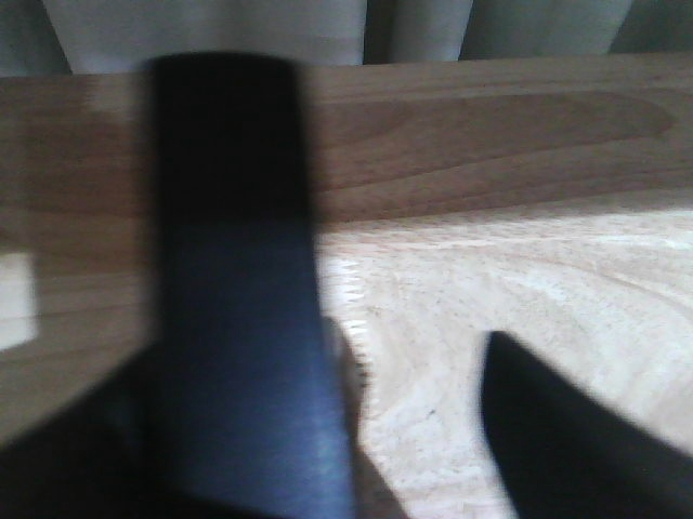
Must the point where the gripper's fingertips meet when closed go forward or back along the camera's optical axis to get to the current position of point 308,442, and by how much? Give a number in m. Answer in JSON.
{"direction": "back", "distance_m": 0.031}

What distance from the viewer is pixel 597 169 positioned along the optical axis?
21.8 centimetres

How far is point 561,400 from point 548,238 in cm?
11.6

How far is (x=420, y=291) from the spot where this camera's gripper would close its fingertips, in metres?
0.071

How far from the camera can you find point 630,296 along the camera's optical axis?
0.188m

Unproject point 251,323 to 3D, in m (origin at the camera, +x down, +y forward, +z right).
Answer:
(0.016, 0.096, -0.015)

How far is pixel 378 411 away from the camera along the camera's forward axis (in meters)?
0.162

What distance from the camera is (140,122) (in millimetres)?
202

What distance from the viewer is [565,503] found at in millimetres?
73

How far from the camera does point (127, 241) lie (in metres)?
0.181

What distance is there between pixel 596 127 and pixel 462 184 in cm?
7.1

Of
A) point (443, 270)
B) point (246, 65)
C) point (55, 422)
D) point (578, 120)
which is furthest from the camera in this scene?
point (578, 120)

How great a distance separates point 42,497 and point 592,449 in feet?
0.240

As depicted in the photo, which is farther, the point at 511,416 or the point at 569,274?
the point at 569,274

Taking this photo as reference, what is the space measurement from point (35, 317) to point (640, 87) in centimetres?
26.4

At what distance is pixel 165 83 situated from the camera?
11.0 cm

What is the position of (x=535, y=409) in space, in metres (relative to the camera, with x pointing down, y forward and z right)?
(0.029, 0.090, 0.034)

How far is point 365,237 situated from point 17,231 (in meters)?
0.130

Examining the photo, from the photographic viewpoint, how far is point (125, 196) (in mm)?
188

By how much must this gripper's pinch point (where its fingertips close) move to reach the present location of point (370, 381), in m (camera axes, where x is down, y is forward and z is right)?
(0.015, 0.046, 0.011)

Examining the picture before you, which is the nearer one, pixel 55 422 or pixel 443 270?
pixel 55 422

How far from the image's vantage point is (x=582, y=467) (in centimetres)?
7.3

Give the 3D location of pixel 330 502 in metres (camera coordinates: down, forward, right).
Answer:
(0.043, 0.088, 0.000)

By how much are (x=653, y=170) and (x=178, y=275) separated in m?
0.203

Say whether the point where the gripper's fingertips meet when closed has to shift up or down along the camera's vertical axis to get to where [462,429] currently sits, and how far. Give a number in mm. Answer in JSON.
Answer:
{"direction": "down", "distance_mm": 28}

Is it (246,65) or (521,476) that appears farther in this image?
(246,65)

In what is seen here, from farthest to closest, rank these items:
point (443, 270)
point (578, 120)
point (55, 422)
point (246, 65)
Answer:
point (578, 120), point (443, 270), point (246, 65), point (55, 422)
